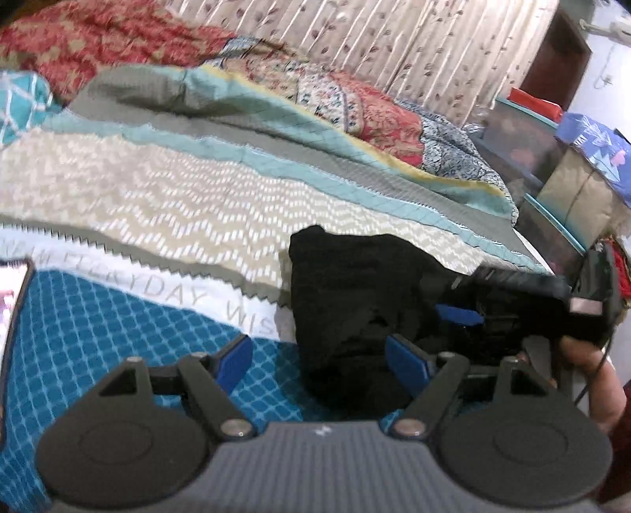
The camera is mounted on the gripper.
[request] What is the distance between the camera and the spot at pixel (204, 306)? A rough figure will do. Don't use digits.
[reply] twenty-one centimetres
[request] What's the camera depth reading for the spot at pixel (215, 342)? A rough figure will do. Don't use digits.
[reply] twenty centimetres
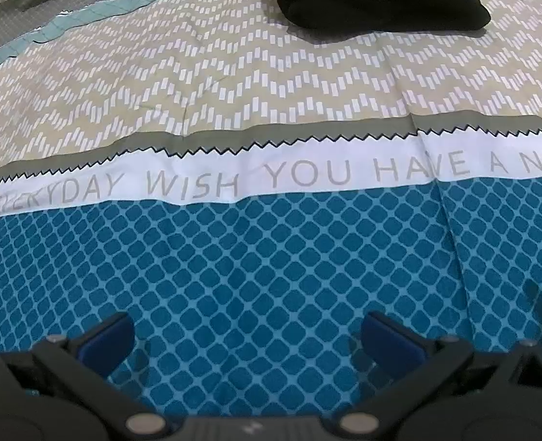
[request] What is the distance between the camera and the spot at pixel (255, 197)? A rough figure will do. Don't use digits.
[reply] twenty-two centimetres
[request] What's the camera depth reading for the spot at pixel (509, 379)? A rough figure will do. Don't use digits.
[reply] six centimetres
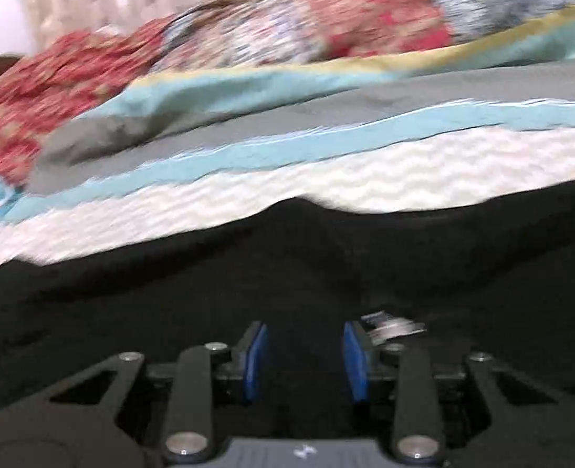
[request] What is the distance between the camera and the spot at pixel (79, 216)? A rough figure will do. Don't use digits.
[reply] fifty-four centimetres
[request] What's the camera depth reading for the spot at pixel (55, 303)? A rough figure will do. Don't use digits.
[reply] thirty centimetres
